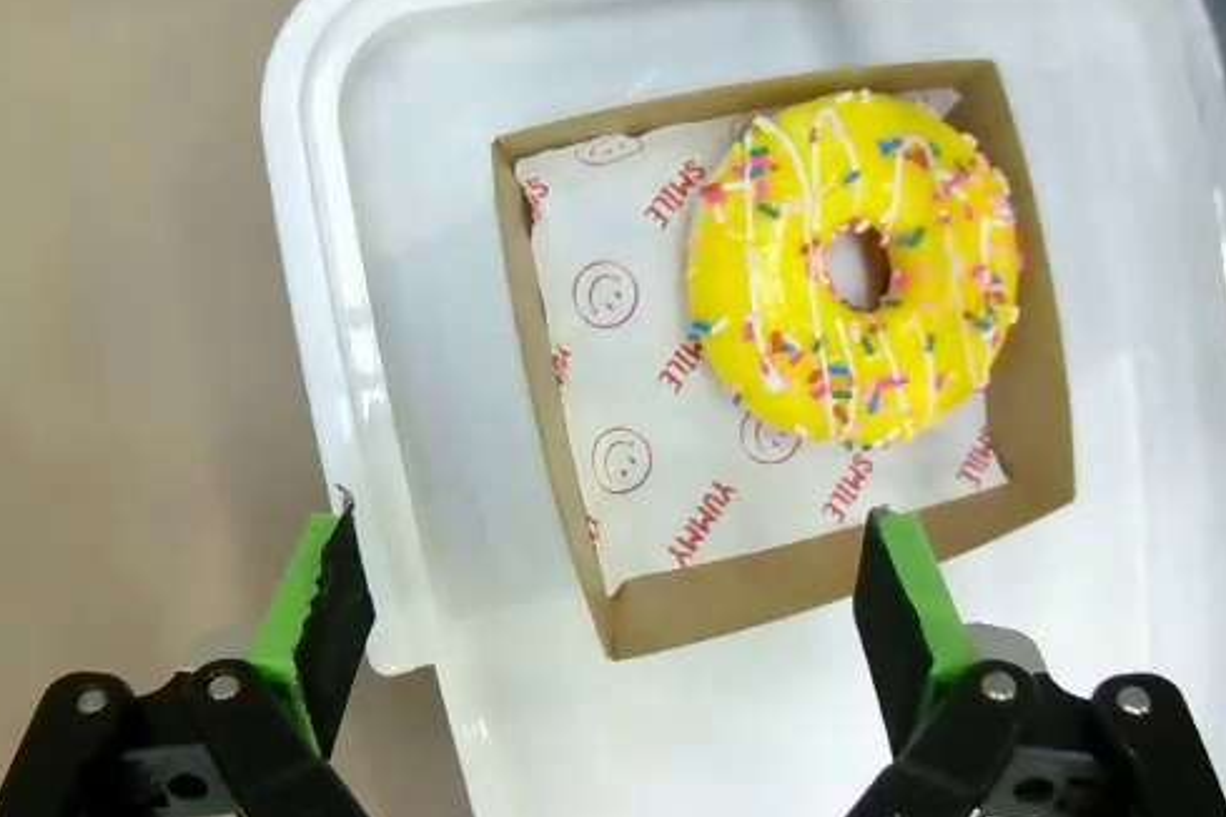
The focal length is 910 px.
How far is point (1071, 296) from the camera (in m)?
0.269
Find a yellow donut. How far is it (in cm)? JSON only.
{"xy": [856, 161], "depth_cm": 21.9}
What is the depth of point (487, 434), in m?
0.234
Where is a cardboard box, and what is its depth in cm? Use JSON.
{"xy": [678, 607], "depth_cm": 22.8}
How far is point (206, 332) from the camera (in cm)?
22.9
